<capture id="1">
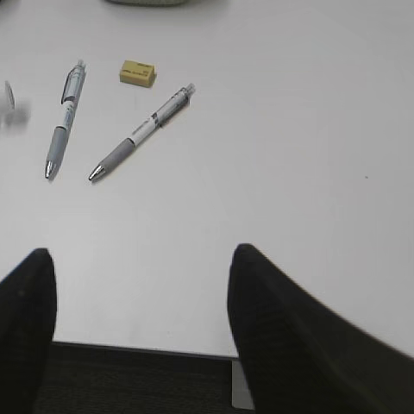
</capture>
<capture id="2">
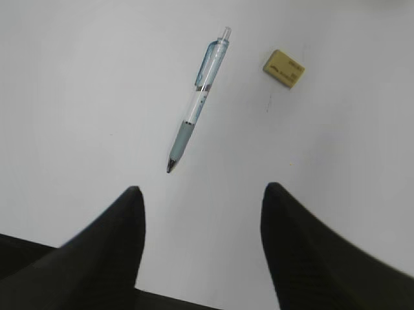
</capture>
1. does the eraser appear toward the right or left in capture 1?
left
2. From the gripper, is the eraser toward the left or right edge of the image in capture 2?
right
